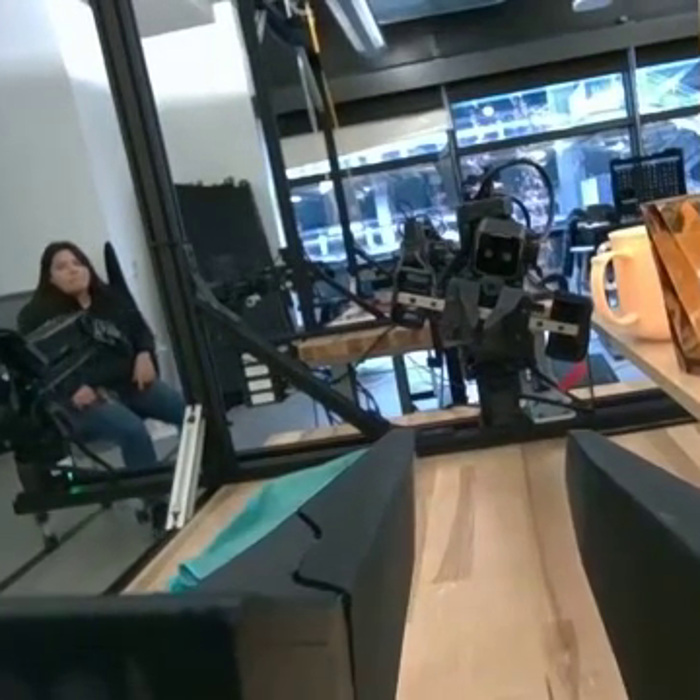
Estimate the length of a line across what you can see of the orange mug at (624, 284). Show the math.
Actual size ≈ 8.5 cm
Opposite edges: (615, 232), (634, 336)
Size in pixels = √((634 - 615)² + (336 - 232)²) = 106 px
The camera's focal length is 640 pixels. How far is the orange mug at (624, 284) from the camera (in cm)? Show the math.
Depth = focal length × actual size / size in pixels = 640 × 8.5 / 106 = 51.3 cm
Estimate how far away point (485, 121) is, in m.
4.33
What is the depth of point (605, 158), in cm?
430.8
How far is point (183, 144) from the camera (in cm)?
369.5
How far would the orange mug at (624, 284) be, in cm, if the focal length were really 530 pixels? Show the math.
Depth = focal length × actual size / size in pixels = 530 × 8.5 / 106 = 42.5 cm
